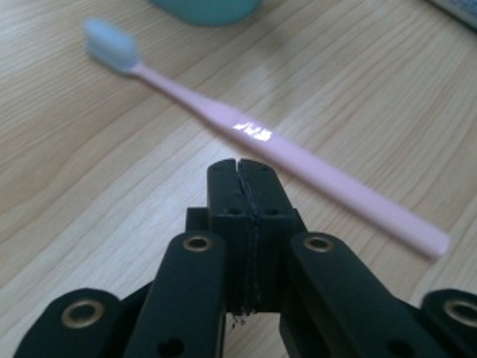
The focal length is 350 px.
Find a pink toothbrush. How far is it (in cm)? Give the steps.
Position in the image: (109, 44)
Opposite edges: (85, 30), (447, 247)
Size in pixels = sqrt((447 - 85)^2 + (247 - 30)^2) = 422 px
Actual size ≈ 19.7 cm
Depth = focal length * actual size / size in pixels = 350 * 19.7 / 422 = 16.3 cm
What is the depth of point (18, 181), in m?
0.142
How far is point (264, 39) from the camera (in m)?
0.190
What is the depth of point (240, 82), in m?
0.177
